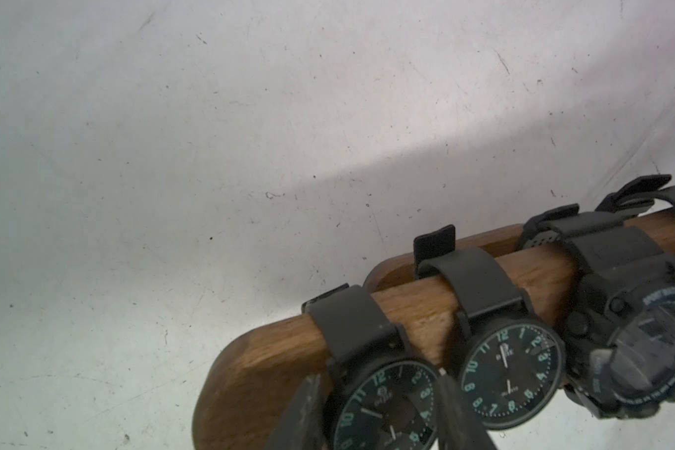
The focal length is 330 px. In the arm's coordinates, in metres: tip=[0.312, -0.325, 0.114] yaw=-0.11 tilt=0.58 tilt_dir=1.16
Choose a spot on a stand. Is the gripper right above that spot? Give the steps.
Stand: pixel (273, 356)
Going straight down, the gripper lands at: (369, 389)
Offset right in the picture ≈ -0.027 m
Offset up in the picture ≈ 0.009 m
Picture right, in the arm's axes = (cos(yaw), sin(yaw)) = (cos(-0.11), sin(-0.11)) = (0.994, -0.110)
Picture up, in the arm's axes = (-sin(yaw), cos(yaw)) = (0.110, 0.994)
Move = offset right * picture right + offset up * picture up = -0.027 * (0.994, -0.110) + 0.009 * (0.110, 0.994) = (-0.026, 0.012) m
New position = tip + move = (0.312, -0.325) + (-0.026, 0.012) = (0.286, -0.313) m
Length of the move = sqrt((-0.026)^2 + 0.012^2) = 0.029 m
Lined up (within 0.02 m)? 0.029 >= 0.02, so no
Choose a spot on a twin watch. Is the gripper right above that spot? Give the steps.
Twin watch: pixel (509, 377)
Going straight down, the gripper lands at: (369, 389)
Offset right in the picture ≈ 0.044 m
Offset up in the picture ≈ 0.001 m
Picture right, in the arm's axes = (cos(yaw), sin(yaw)) = (cos(-0.11), sin(-0.11)) = (0.994, -0.110)
Picture up, in the arm's axes = (-sin(yaw), cos(yaw)) = (0.110, 0.994)
Move = offset right * picture right + offset up * picture up = 0.044 * (0.994, -0.110) + 0.001 * (0.110, 0.994) = (0.044, -0.004) m
New position = tip + move = (0.312, -0.325) + (0.044, -0.004) = (0.356, -0.329) m
Length of the move = sqrt(0.044^2 + (-0.004)^2) = 0.044 m
Lined up (within 0.02 m)? 0.044 >= 0.02, so no
